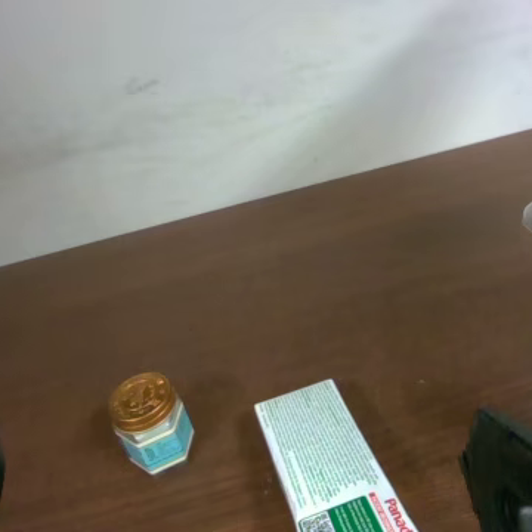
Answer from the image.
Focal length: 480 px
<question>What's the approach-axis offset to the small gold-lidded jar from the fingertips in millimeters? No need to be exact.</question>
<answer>about 144 mm</answer>
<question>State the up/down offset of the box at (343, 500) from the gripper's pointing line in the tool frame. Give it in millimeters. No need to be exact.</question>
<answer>down: 122 mm</answer>
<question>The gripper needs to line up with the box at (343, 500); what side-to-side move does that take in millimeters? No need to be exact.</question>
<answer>right: 50 mm</answer>
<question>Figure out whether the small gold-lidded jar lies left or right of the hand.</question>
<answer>left</answer>
